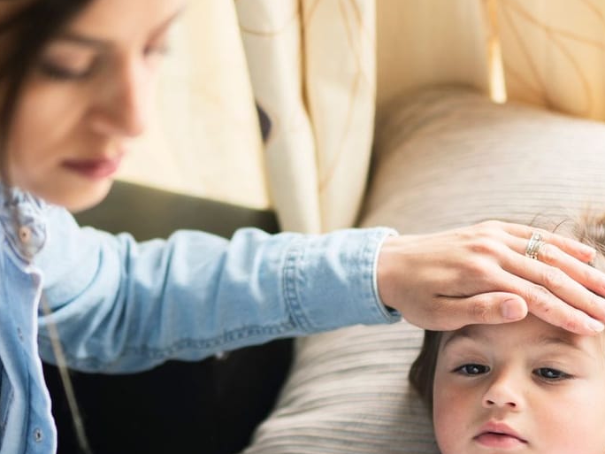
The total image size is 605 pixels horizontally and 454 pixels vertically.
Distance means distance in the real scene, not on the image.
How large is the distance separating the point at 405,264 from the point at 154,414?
0.44m

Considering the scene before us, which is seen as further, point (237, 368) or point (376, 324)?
point (237, 368)

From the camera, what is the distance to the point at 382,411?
1.30 meters

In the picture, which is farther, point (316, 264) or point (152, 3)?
point (316, 264)

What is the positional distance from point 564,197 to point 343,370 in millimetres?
265

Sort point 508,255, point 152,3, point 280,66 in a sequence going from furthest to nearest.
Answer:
point 280,66
point 508,255
point 152,3

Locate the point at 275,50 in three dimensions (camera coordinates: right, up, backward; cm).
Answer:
(-3, 17, -141)

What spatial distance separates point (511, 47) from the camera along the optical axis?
61.6 inches

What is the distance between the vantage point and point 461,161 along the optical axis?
146cm

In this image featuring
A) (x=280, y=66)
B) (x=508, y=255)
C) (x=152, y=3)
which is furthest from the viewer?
(x=280, y=66)

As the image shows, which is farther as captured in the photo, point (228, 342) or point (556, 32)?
point (556, 32)

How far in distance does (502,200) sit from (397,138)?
245 millimetres

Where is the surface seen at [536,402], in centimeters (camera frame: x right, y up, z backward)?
(19, -15, -118)

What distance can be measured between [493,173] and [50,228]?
488mm

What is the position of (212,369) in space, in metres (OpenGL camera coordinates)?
(-0.09, -0.15, -1.44)

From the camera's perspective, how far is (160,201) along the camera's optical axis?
1.59 metres

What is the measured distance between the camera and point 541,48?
153 cm

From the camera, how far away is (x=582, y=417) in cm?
119

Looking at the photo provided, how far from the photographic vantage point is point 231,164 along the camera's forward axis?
1.64m

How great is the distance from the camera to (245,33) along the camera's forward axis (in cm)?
141

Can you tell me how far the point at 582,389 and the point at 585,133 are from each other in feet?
1.16

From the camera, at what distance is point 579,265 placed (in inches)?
45.2

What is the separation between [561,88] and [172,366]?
514mm
